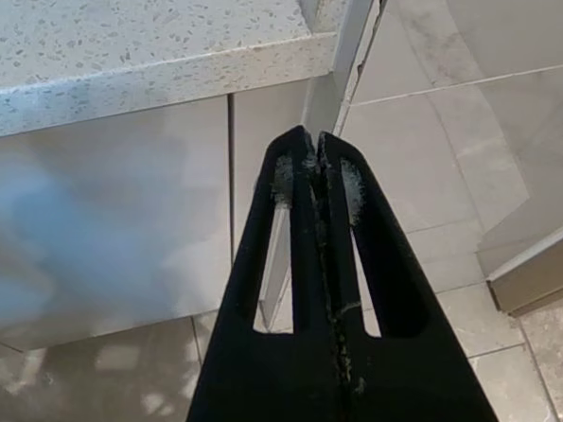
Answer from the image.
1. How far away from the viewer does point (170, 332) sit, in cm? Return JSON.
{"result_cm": 108.7}
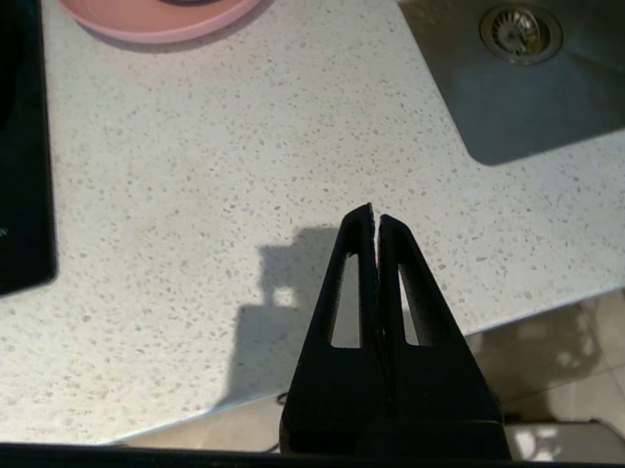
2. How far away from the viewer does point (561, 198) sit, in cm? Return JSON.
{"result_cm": 27.7}
